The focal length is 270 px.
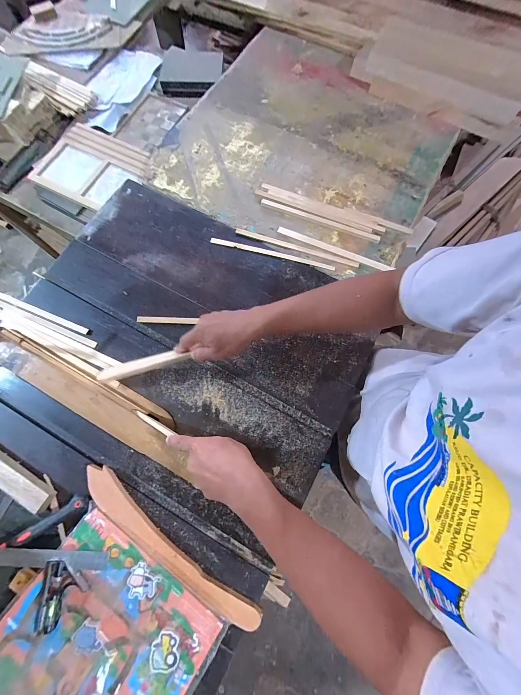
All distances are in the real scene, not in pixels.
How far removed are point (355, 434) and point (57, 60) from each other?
1.648 metres

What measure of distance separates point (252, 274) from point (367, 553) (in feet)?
4.435

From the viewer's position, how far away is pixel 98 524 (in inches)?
18.91

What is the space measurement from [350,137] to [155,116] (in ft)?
2.145

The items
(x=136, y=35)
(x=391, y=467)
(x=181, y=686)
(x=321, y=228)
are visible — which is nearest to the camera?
(x=391, y=467)

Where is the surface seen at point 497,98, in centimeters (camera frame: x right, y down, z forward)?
(63.0, -66.3, 71.6)

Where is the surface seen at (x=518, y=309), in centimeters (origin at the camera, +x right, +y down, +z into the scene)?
(21.7, -3.2, 22.6)

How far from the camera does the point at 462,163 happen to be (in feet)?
5.964

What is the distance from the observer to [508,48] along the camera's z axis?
684 mm

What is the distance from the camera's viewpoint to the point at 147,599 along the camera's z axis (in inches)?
17.49

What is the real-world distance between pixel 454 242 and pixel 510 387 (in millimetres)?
1657

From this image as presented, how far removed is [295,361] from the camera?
58.7cm

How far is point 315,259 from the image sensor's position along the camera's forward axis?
2.161ft

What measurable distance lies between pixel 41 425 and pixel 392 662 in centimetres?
65.5

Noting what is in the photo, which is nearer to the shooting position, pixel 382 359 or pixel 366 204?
pixel 382 359

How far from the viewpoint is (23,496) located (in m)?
0.487

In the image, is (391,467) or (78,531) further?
(78,531)

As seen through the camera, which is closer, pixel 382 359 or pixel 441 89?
pixel 382 359

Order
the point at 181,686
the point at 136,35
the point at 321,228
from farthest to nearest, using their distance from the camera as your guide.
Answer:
the point at 136,35, the point at 321,228, the point at 181,686

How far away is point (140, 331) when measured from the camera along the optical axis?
606 millimetres

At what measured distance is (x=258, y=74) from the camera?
83.0 cm

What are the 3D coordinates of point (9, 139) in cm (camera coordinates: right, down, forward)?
(-81.0, -67.2, 86.9)

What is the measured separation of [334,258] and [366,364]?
0.268 meters
